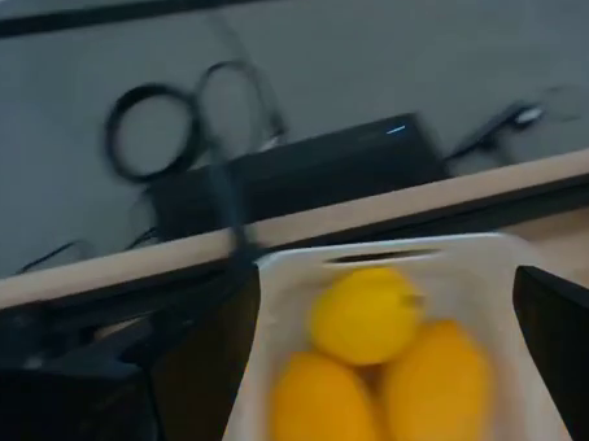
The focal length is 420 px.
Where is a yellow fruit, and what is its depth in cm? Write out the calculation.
Location: (366, 315)
Edge pixels: (330, 353), (405, 278)
Apparent size = sqrt((405 - 330)^2 + (353 - 278)^2) = 106 px
True size ≈ 5.1 cm
Depth = focal length * true size / apparent size = 420 * 5.1 / 106 = 20.2 cm
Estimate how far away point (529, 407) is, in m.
0.250
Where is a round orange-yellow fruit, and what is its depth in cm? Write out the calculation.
Location: (322, 407)
Edge pixels: (270, 398), (371, 398)
Apparent size = 371 - 270 = 101 px
True size ≈ 4.9 cm
Depth = focal length * true size / apparent size = 420 * 4.9 / 101 = 20.4 cm
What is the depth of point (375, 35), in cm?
131.6
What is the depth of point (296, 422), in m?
0.193
